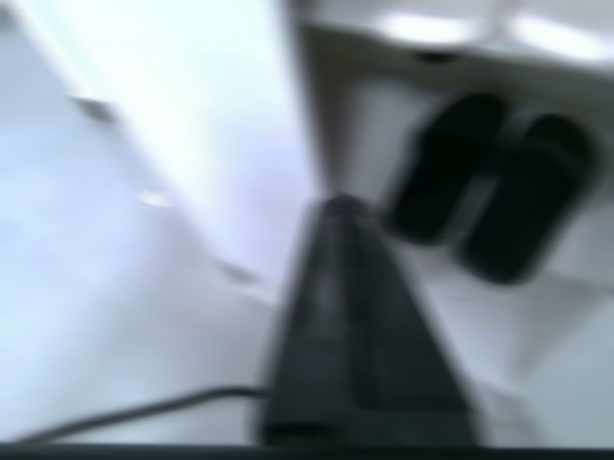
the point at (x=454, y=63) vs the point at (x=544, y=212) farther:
point at (x=454, y=63)
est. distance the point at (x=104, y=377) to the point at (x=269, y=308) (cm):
31
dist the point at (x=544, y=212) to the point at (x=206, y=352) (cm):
58
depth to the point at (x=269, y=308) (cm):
76
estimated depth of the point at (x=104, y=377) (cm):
73
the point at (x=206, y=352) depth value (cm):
73
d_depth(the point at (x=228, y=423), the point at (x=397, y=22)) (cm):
43
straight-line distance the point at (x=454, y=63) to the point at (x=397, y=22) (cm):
27
